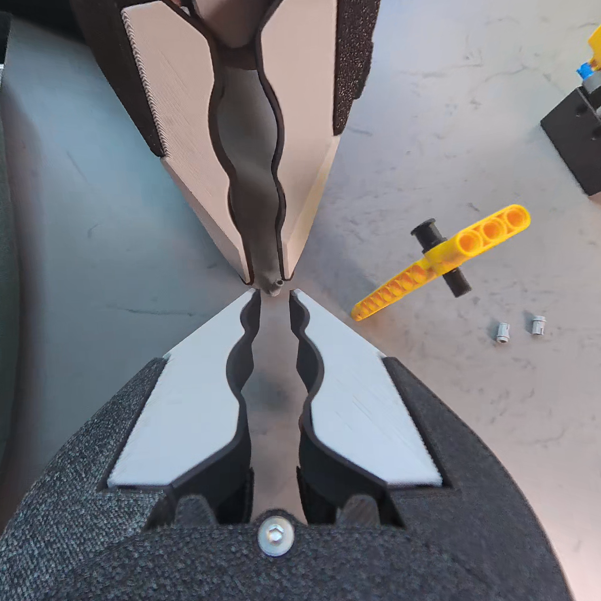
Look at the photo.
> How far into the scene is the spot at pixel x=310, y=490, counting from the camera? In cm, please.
The spot at pixel x=310, y=490 has a depth from the camera of 14.5 centimetres.
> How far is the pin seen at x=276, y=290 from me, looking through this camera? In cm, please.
The range from the camera to the pin seen at x=276, y=290 is 16.9 centimetres.
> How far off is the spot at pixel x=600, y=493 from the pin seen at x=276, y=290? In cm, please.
From the pin seen at x=276, y=290 to the spot at pixel x=600, y=493 it is 19.3 centimetres.
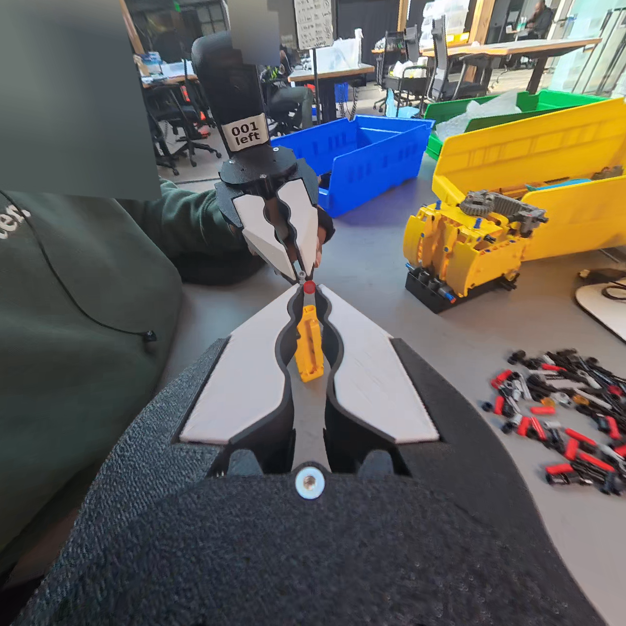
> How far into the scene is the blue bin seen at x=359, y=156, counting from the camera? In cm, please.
The blue bin seen at x=359, y=156 has a depth from the camera of 43.3 centimetres.
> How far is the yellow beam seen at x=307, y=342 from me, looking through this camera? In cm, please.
The range from the camera to the yellow beam seen at x=307, y=342 is 22.3 centimetres.
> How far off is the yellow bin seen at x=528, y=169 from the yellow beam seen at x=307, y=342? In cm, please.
From the yellow beam seen at x=307, y=342 to the yellow bin seen at x=528, y=169 it is 49.5 centimetres.
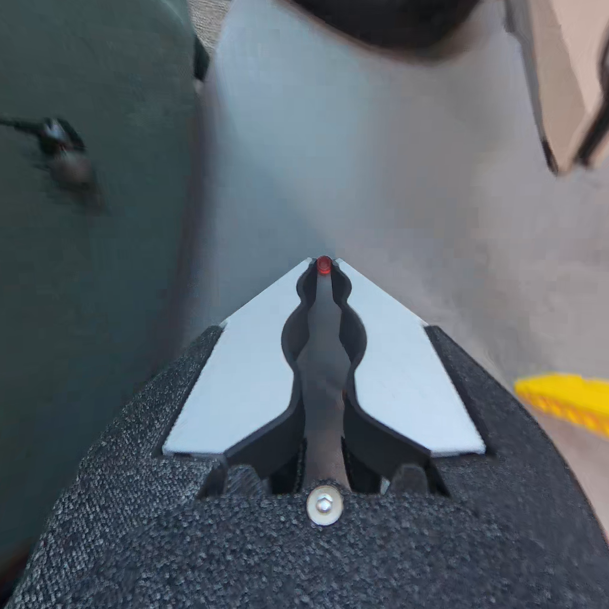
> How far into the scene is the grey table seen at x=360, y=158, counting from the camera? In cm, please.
The grey table seen at x=360, y=158 has a depth from the camera of 15.8 centimetres.
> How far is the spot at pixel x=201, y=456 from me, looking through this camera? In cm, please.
The range from the camera to the spot at pixel x=201, y=456 is 6.6 centimetres.
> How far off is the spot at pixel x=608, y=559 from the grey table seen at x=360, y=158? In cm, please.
From the grey table seen at x=360, y=158 to the spot at pixel x=608, y=559 it is 15.8 centimetres.
